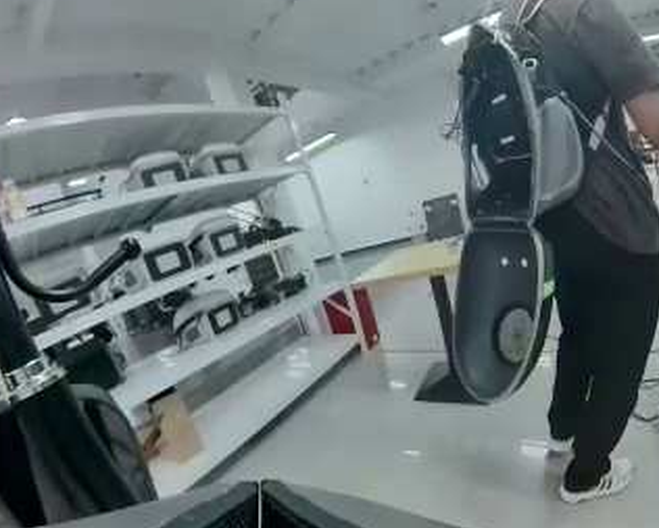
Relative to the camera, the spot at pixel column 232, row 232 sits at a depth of 1.82 metres.
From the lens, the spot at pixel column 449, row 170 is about 5.40 metres away.
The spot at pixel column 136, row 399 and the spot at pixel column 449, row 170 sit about 5.61 metres from each other.
